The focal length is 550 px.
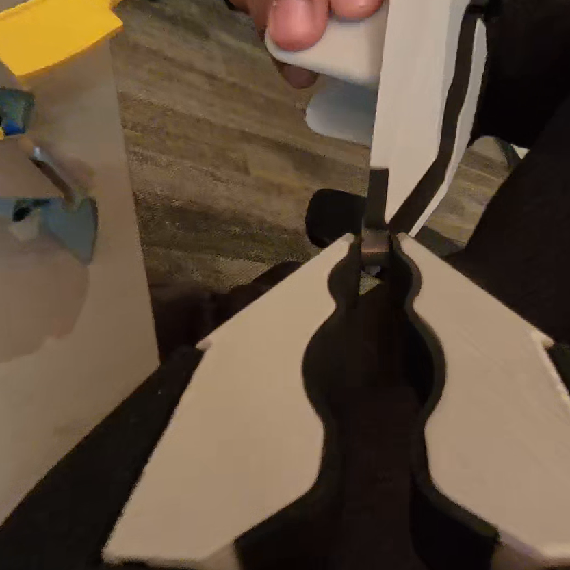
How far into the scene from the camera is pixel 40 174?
172 millimetres

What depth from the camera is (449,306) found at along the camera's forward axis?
4.01 inches

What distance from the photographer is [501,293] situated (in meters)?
0.259

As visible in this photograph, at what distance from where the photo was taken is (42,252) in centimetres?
20.5

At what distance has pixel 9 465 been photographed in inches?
6.31

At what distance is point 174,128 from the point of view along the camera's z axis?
5.002 ft

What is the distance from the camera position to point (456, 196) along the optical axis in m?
2.224

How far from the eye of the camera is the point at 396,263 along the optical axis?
0.123 m

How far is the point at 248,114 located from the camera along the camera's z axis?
1.753 metres
